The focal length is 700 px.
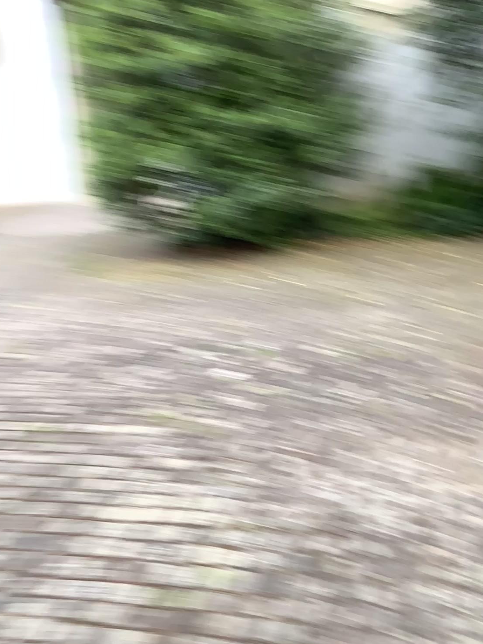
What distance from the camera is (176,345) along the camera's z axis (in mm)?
4754

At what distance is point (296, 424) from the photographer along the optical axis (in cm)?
339

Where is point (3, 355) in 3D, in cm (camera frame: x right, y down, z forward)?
(-168, 24, 494)

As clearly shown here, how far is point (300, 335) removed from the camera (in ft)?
15.5

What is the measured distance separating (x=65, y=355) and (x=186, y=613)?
291 centimetres

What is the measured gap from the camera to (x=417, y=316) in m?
4.94

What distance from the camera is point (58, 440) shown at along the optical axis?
11.4 ft

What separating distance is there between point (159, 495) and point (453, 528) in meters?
1.15

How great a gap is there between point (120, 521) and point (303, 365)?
177 centimetres

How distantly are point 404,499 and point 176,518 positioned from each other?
0.87 meters

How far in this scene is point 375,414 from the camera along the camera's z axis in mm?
3410

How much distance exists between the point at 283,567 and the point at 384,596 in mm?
352

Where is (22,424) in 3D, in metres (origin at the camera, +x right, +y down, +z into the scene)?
(-1.16, 0.54, 3.73)

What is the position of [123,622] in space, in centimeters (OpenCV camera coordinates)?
(-36, 92, 215)

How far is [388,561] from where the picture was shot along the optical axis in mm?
2296

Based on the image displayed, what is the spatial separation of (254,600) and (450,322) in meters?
3.03

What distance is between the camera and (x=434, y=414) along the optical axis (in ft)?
11.0

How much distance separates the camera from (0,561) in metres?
2.54
